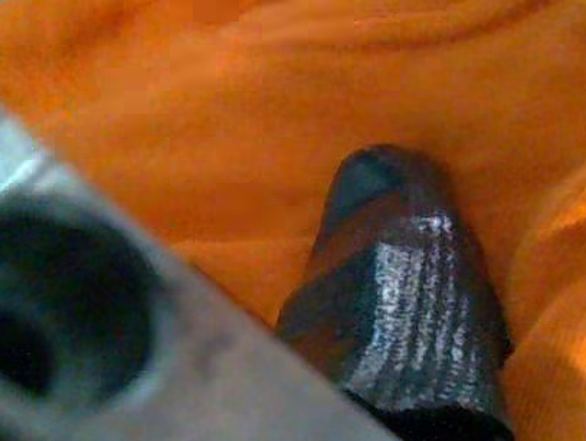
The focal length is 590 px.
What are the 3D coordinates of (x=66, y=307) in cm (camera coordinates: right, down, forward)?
(-1.6, 0.6, 4.3)

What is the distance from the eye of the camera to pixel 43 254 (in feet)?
0.14

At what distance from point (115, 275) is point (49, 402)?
0.01m

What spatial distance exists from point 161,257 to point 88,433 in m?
0.01

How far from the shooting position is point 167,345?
0.05 metres

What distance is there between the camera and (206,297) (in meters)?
0.05

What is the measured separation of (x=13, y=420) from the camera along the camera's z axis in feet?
0.15

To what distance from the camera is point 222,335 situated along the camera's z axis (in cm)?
5.0

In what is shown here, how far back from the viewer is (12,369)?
0.148 feet

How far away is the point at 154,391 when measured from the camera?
0.05 m

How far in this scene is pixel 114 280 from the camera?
44 mm

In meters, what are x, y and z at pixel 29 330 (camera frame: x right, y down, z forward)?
(-0.019, 0.008, 0.044)

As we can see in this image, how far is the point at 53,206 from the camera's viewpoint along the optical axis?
0.04m

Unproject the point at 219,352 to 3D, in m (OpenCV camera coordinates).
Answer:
(-0.006, 0.011, 0.051)
